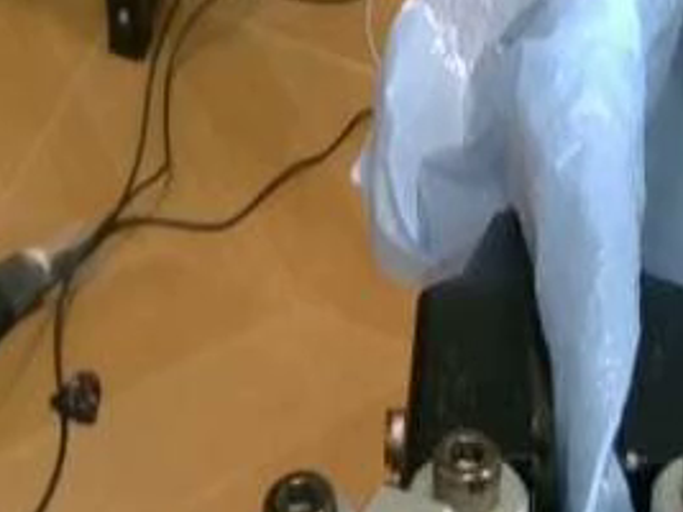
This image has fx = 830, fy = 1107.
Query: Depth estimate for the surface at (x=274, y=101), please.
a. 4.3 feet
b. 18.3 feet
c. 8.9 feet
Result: a
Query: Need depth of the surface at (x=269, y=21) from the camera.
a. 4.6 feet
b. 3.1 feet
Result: a
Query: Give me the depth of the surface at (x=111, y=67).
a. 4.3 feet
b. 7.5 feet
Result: a
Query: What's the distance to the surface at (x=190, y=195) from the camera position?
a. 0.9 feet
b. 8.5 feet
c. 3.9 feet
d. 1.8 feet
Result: c
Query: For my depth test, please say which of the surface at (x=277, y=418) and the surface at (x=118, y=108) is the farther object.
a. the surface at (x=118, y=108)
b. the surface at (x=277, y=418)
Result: a
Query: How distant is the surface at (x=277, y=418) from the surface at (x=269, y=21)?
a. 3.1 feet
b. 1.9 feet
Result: b
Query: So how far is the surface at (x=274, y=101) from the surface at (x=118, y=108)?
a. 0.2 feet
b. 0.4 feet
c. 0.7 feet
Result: c
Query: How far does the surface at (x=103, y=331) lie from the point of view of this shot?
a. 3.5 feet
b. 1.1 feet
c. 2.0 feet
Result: a
